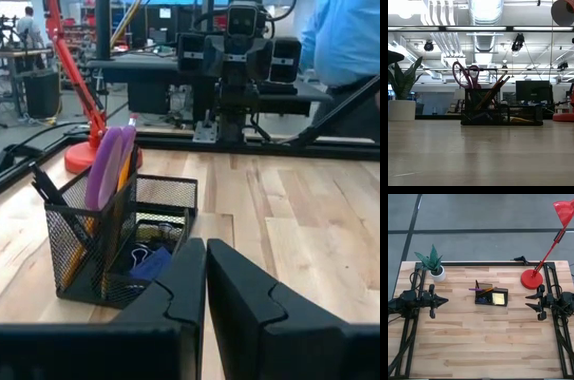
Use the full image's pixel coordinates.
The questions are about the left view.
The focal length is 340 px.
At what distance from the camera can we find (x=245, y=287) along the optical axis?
7.2 cm

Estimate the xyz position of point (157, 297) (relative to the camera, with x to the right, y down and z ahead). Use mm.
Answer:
(-6, 21, 67)

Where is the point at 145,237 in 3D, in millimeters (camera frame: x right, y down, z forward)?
(-48, 51, 363)

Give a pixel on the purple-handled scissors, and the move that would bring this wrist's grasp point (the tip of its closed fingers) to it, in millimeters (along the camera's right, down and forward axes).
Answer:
(111, 168), offset (-65, -37, 147)

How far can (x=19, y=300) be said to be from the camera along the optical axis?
325 mm

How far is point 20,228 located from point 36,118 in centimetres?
383.4

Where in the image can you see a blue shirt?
(362, 42)

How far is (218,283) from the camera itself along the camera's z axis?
0.085 metres

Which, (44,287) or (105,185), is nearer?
(105,185)

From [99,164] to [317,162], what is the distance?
54.6 cm

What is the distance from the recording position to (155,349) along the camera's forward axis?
35mm

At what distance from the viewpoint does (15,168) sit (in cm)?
58.6

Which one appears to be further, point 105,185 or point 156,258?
point 156,258

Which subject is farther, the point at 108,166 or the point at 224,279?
the point at 108,166

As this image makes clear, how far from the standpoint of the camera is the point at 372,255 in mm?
410

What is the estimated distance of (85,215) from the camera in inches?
10.57

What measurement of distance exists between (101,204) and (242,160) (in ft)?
1.483

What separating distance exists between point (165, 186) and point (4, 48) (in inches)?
157.88

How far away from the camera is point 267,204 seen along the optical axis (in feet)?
1.684
